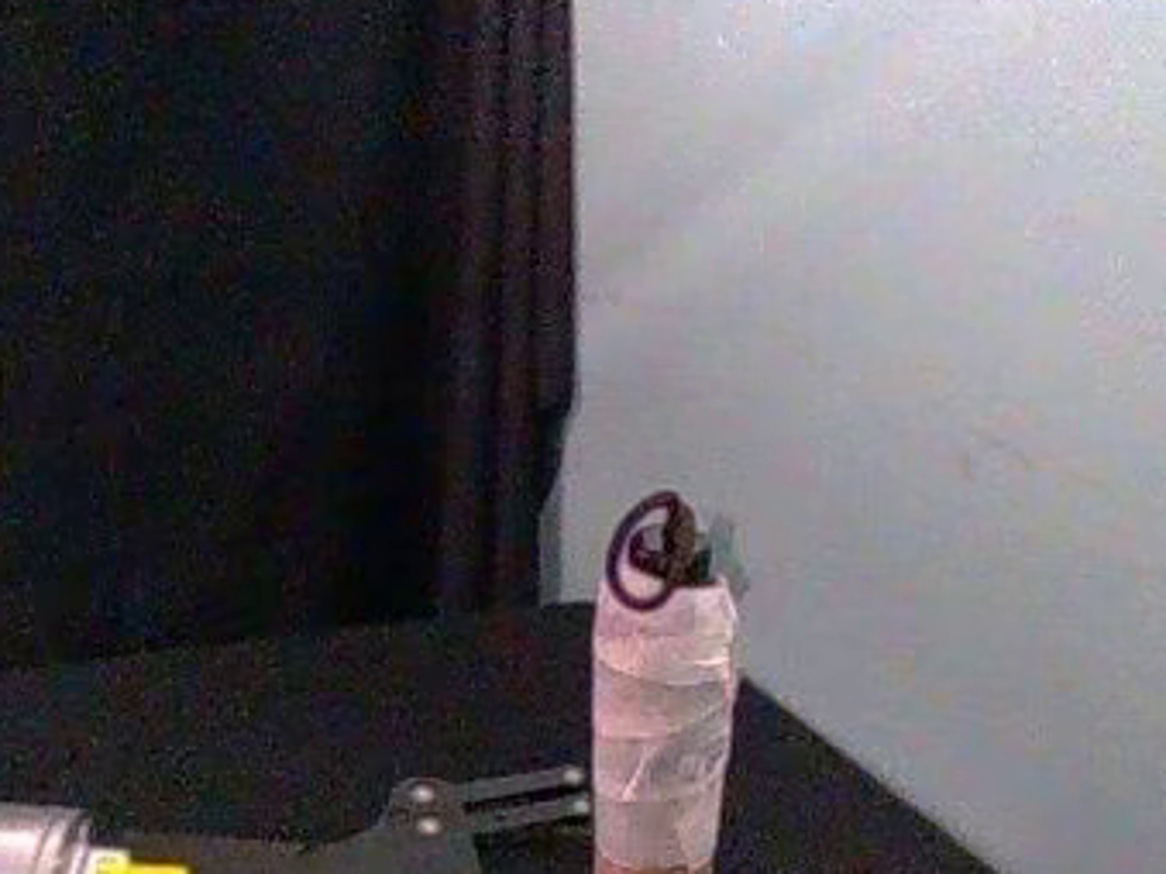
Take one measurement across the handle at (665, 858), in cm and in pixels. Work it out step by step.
Actual size ≈ 1.2 cm
Endpoints: (594, 858), (714, 859)
Size in pixels = sqrt((714 - 594)^2 + (859 - 858)^2) = 120 px
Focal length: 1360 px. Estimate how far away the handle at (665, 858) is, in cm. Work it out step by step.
Distance from the camera = focal length * actual size / size in pixels = 1360 * 1.2 / 120 = 13.6 cm
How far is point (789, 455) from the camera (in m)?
0.716
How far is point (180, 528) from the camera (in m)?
0.882
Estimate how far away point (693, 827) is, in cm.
12.8
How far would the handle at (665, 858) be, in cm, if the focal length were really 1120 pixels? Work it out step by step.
Distance from the camera = focal length * actual size / size in pixels = 1120 * 1.2 / 120 = 11.2 cm
